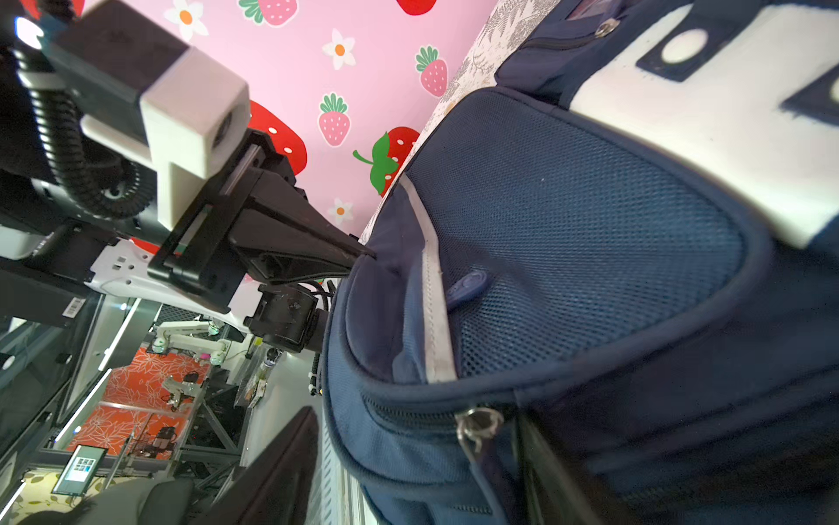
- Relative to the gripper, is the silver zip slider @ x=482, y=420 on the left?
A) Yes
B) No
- B
